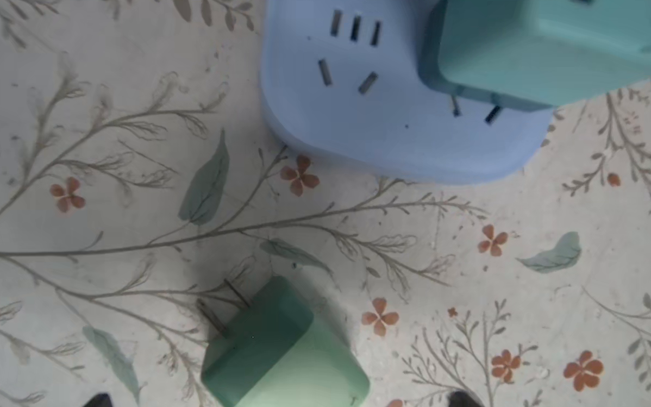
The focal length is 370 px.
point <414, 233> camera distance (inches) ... 6.0
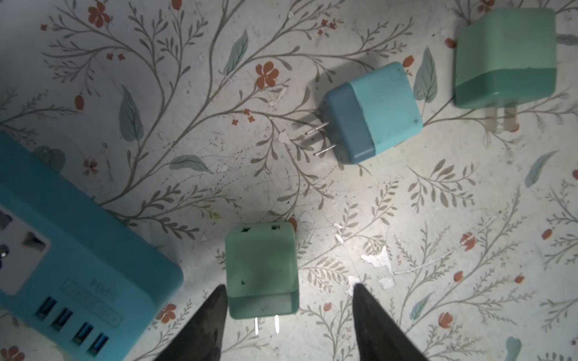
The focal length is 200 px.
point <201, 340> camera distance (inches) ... 2.7
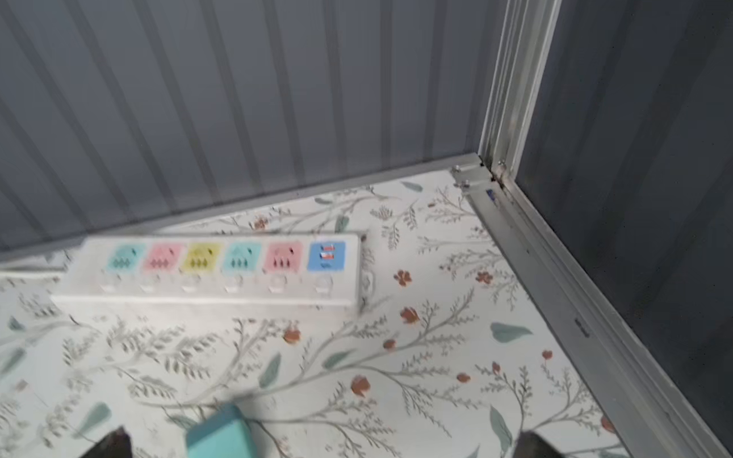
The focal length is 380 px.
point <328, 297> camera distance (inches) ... 12.8
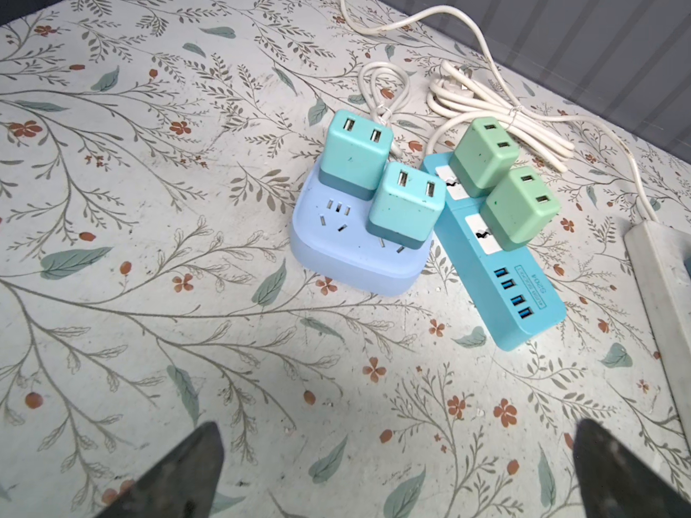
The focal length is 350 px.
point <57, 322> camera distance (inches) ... 8.5
